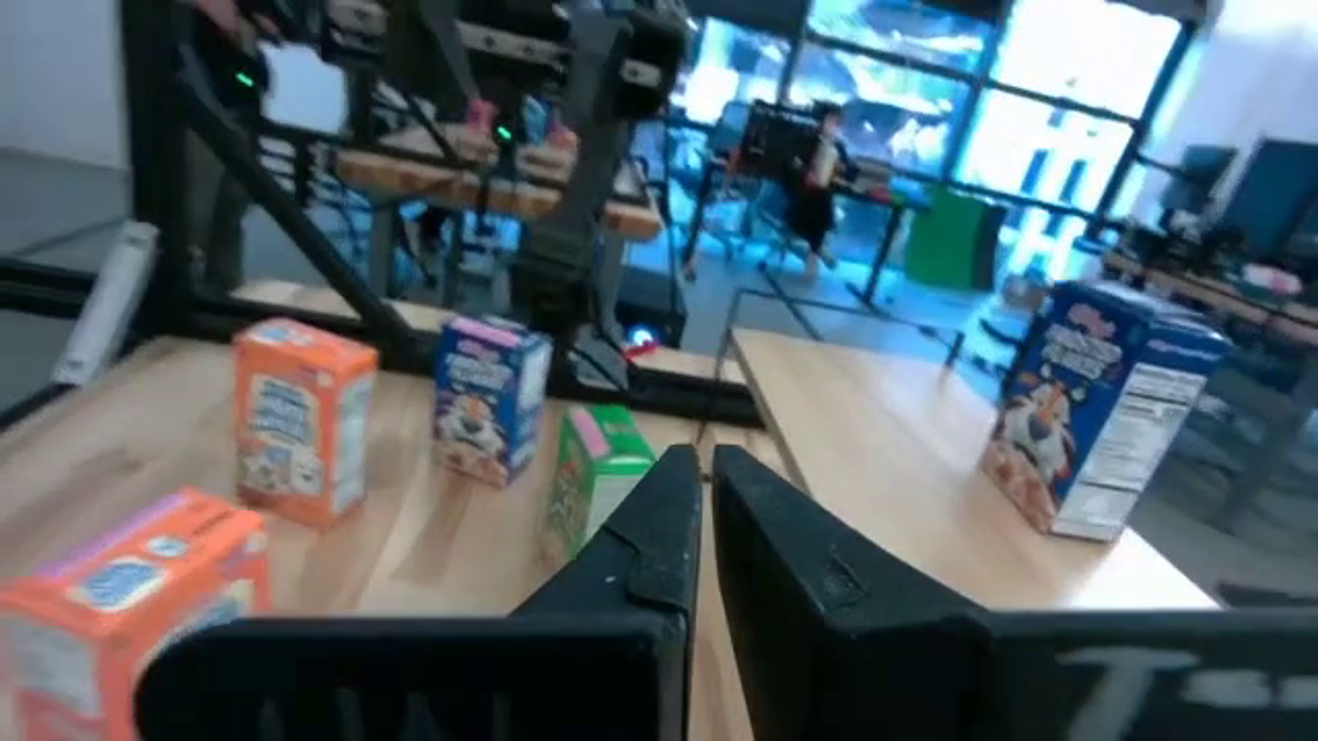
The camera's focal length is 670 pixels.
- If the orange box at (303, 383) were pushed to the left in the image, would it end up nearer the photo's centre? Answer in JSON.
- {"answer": "no"}
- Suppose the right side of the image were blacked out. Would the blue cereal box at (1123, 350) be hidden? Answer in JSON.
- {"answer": "yes"}
